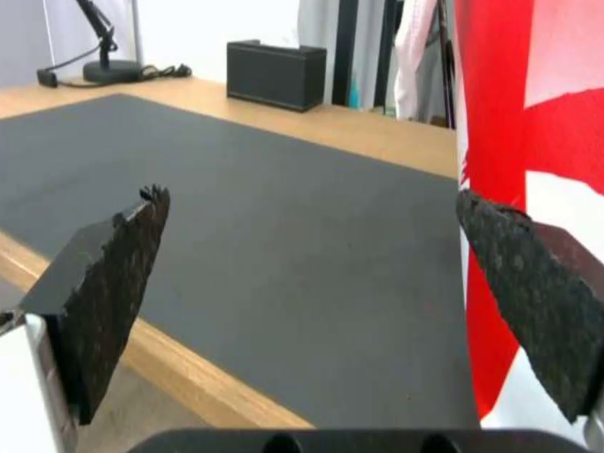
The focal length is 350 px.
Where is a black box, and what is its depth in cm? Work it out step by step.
Location: (267, 74)
Edge pixels: (227, 70), (324, 81)
Size in pixels = √((324 − 227)² + (81 − 70)²) = 98 px
Physical size ≈ 22.3 cm
Depth = focal length × physical size / size in pixels = 350 × 22.3 / 98 = 79.6 cm
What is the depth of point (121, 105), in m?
0.71
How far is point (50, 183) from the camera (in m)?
0.43
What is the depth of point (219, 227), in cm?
37.8
